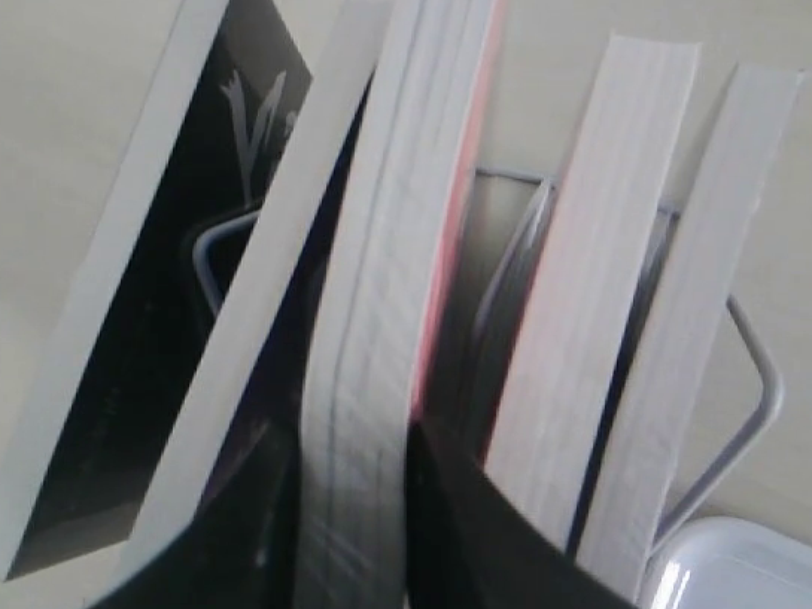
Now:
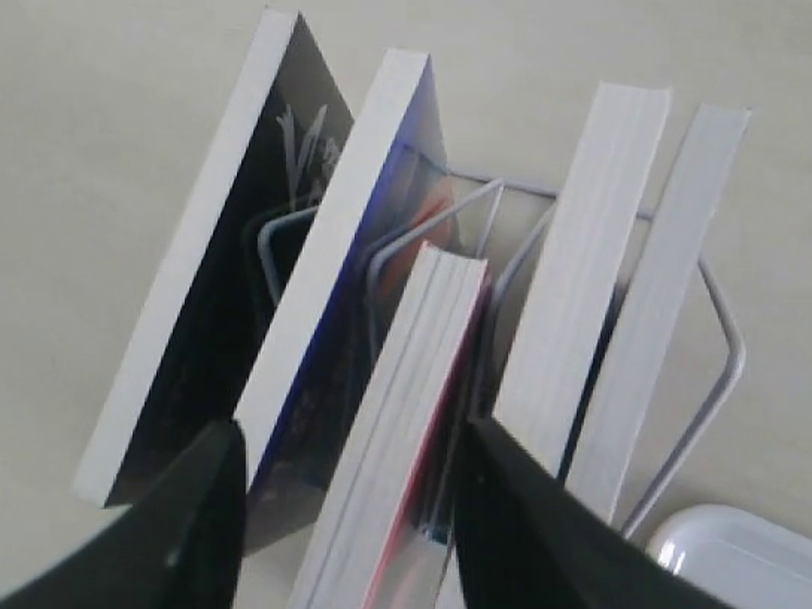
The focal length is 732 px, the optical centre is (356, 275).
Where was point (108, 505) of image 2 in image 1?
[11, 576]
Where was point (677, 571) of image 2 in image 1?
[678, 585]
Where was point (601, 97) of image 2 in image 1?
[615, 57]
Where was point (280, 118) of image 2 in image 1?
[226, 87]
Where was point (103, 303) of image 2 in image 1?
[50, 297]
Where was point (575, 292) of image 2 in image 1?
[587, 303]
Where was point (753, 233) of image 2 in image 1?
[758, 215]
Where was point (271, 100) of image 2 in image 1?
[213, 62]
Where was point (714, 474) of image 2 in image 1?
[718, 478]
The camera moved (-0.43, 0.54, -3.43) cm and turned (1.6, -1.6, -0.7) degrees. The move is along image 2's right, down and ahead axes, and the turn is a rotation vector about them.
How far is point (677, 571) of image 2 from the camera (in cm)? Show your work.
Match in image 1: (678, 585)
Lens distortion: small
Without the rotation = (678, 585) rotated by (-1.6, 1.6, 0.7) degrees = (703, 618)
Parallax in y = 618 - 571 = 47 px
Pixels from centre = 618 - 275 = 343 px
Depth = (focal length * move down - pixels from centre * move ahead) / parallax = (732 * 0.54 - 343 * (-3.43)) / 47 = (395.28 - (-1176.49)) / 47 = 1571.77 / 47 = 33.4 cm
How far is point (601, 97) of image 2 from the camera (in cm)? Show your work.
Match in image 1: (615, 57)
Lens distortion: small
Without the rotation = (615, 57) rotated by (-1.6, 1.6, 0.7) degrees = (639, 80)
Parallax in x = 639 - 601 = 38 px
Pixels from centre = 639 - 356 = 283 px
Depth = (focal length * move right - pixels from centre * move ahead) / parallax = (732 * (-0.43) - 283 * (-3.43)) / 38 = (-314.76 - (-970.69)) / 38 = 655.93 / 38 = 17.3 cm
